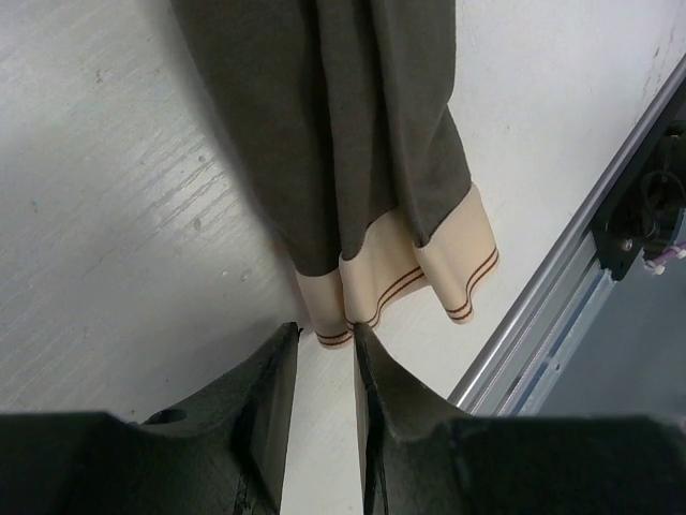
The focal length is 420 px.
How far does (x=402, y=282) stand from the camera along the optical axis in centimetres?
16.2

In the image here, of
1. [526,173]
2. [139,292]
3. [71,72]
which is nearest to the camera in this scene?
[71,72]

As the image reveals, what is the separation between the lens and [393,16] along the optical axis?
0.115 metres

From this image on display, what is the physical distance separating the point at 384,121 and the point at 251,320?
8.3cm

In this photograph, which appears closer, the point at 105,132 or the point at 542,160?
the point at 105,132

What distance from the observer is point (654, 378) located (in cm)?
45.9

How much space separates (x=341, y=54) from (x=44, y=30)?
7.3 centimetres

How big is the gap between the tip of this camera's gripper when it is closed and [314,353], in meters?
0.029

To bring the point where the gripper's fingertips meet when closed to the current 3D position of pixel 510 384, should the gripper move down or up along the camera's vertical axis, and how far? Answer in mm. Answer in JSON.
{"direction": "down", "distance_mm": 57}

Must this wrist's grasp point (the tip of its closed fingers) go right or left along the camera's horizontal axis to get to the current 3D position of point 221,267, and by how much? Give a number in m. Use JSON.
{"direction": "left", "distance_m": 0.035}

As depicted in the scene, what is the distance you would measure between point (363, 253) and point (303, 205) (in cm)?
2.5

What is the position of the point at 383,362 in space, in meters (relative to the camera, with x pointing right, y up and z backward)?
(0.008, -0.026, -0.106)

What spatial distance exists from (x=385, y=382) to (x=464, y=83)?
0.154 metres

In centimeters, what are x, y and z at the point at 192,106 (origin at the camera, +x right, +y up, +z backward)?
(-4.7, 4.6, -12.4)

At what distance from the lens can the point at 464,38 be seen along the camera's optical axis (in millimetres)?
185

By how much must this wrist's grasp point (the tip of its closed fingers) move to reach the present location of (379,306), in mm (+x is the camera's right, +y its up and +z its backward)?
(20, 7, -15)

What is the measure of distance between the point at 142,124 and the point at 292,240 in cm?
5.5

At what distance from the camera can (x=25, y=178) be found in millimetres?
104

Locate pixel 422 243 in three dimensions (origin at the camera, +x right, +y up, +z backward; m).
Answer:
(0.024, 0.006, -0.139)

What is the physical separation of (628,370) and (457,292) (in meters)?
0.358

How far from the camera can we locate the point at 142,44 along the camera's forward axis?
11.3cm

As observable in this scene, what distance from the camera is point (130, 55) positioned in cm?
11.2

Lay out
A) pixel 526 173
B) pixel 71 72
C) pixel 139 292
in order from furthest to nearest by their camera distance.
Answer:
pixel 526 173
pixel 139 292
pixel 71 72

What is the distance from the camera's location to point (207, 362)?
145 mm

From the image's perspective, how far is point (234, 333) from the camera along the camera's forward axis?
5.86 inches

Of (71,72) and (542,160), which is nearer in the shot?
(71,72)

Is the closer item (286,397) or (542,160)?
(286,397)
